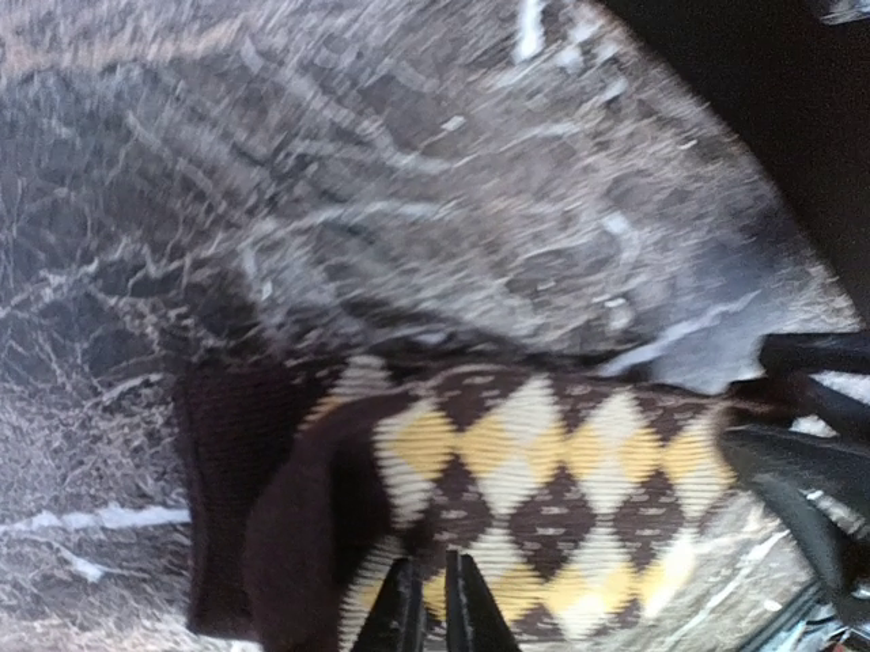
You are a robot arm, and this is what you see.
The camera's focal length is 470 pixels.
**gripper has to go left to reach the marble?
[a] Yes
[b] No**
[a]

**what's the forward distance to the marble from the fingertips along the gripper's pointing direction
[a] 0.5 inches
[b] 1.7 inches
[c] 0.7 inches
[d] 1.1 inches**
[d]

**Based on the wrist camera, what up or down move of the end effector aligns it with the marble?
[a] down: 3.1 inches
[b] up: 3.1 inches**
[b]

